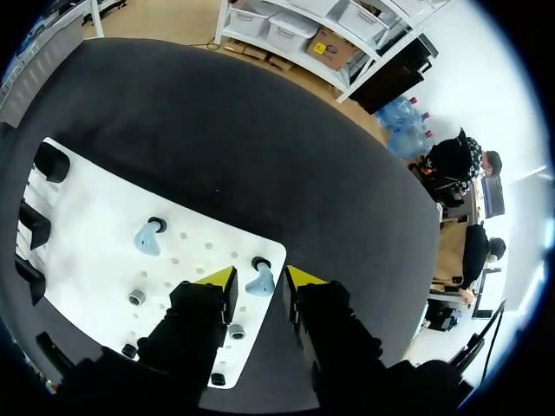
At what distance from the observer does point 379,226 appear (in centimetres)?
19.1

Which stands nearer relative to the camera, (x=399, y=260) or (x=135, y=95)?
(x=135, y=95)

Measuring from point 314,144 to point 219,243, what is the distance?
132 millimetres

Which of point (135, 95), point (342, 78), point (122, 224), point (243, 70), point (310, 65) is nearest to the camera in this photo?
point (122, 224)

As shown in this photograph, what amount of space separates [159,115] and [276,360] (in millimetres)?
257

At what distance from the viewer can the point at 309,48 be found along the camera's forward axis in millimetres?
1017

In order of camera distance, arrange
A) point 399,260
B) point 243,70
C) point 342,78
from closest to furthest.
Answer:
1. point 243,70
2. point 399,260
3. point 342,78

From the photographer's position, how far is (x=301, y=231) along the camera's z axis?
158 millimetres

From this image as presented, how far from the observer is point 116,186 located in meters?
0.108

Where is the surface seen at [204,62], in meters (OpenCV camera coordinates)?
(-0.072, -0.162, 0.158)

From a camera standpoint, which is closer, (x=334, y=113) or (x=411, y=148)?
(x=334, y=113)

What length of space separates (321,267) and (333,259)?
0.051 feet

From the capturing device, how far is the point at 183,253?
119 mm

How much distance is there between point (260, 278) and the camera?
0.103m

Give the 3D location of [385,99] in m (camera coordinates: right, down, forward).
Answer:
(1.032, -0.898, 1.160)

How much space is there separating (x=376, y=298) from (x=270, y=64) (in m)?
1.570

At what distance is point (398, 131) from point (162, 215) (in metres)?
1.904

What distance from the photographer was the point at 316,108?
190 millimetres

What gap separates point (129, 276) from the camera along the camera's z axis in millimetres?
101

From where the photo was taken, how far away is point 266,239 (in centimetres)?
13.9

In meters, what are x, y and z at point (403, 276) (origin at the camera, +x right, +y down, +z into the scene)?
(0.203, 0.111, 0.199)

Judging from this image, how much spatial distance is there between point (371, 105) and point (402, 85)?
404 millimetres

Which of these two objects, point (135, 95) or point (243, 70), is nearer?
point (135, 95)
